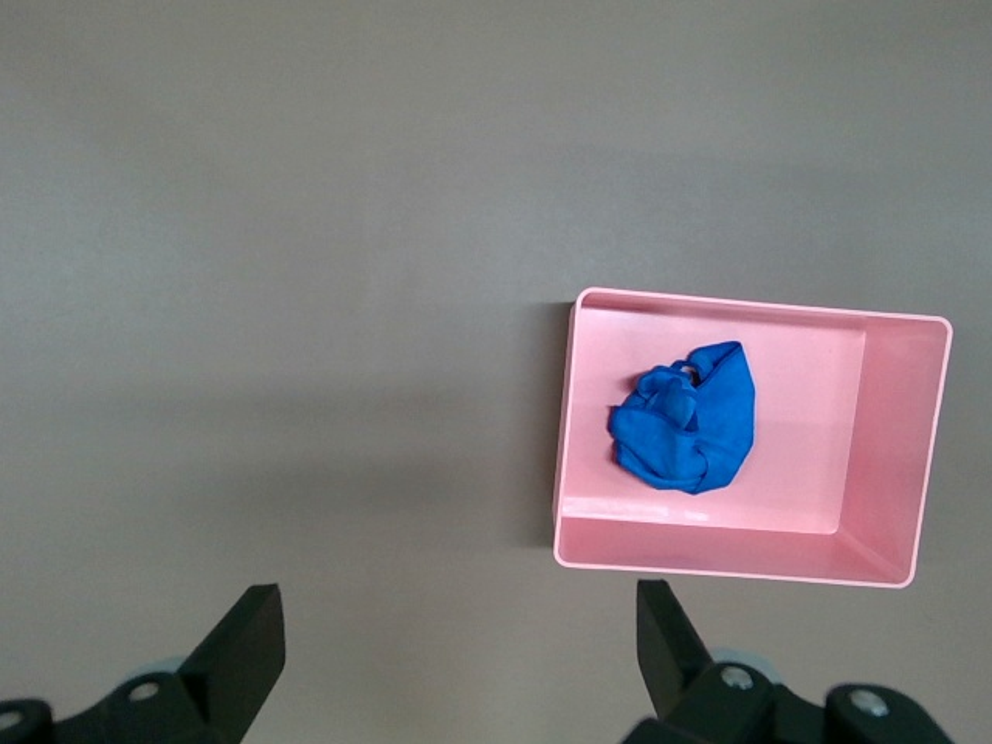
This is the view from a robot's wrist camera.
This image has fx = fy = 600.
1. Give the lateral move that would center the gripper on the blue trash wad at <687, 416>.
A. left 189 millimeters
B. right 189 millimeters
B.
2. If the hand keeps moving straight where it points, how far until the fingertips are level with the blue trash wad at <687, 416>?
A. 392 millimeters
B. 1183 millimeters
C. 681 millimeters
A.
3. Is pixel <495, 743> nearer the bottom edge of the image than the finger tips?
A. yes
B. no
A.
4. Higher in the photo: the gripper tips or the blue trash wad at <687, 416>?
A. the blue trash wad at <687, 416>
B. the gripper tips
A.
